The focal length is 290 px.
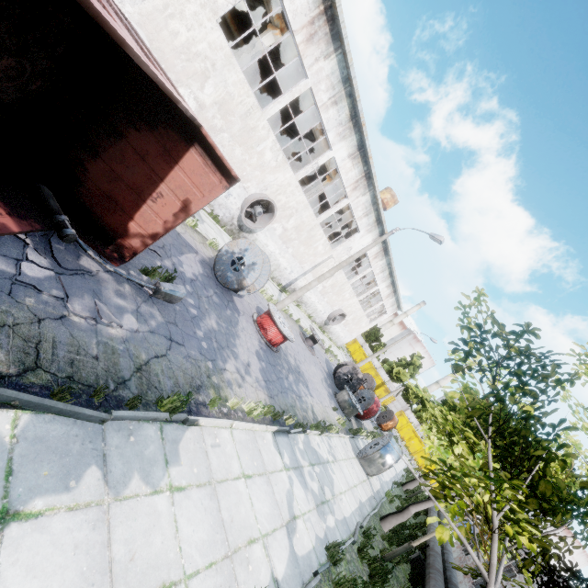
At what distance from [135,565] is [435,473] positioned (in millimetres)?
3530

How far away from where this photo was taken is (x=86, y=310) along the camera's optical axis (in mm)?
4688

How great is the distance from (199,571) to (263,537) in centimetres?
176

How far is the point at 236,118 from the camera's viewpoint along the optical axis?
543 inches

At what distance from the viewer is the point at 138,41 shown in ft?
11.4

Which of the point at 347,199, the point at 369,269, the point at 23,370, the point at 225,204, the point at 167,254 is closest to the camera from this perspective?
the point at 23,370

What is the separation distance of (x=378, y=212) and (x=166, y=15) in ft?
55.9

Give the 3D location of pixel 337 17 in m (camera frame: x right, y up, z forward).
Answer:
(1.82, 11.51, 12.26)

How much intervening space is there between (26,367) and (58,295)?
131cm

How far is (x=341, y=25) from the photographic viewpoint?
12.4 metres

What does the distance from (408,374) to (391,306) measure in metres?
24.8

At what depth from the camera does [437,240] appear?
1648cm

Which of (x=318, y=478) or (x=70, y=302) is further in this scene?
(x=318, y=478)

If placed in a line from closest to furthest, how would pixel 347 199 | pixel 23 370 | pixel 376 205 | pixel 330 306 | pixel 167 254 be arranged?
1. pixel 23 370
2. pixel 167 254
3. pixel 347 199
4. pixel 376 205
5. pixel 330 306

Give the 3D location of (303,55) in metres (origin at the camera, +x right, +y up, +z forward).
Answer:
(0.43, 10.55, 13.01)

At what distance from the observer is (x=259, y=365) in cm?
1016

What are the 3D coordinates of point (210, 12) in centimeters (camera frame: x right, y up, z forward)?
(-305, 1033, 1078)

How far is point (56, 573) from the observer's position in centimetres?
264

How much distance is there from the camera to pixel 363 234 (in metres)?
24.2

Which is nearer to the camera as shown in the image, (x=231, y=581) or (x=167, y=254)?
(x=231, y=581)

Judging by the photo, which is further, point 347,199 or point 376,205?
point 376,205

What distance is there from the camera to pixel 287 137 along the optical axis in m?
31.5

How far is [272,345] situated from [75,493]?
9.64 metres
